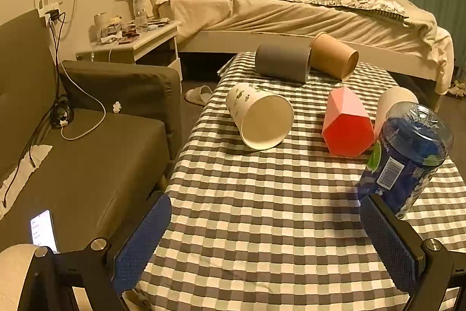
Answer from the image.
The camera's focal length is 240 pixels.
Give an estimate of the distance between the white paper cup @ (x=260, y=115) and the checked table @ (x=274, y=230).
1: 532 mm
2: 264 mm
3: 131 mm

3

Width across the grey cup @ (x=283, y=62), please.
1: 44 mm
2: 65 mm

2

What's the depth of the bed @ (x=304, y=20) in this frame?
1: 694 mm
2: 229 mm
3: 399 mm
4: 1209 mm

4

Which is farther out, the dark sofa @ (x=64, y=157) or the red faceted cup @ (x=346, y=123)?
1: the dark sofa
2: the red faceted cup

1

Which is farther from the spot the photo was taken from, the checked table @ (x=274, y=230) or the brown cup @ (x=335, y=55)?
1: the brown cup
2: the checked table

1

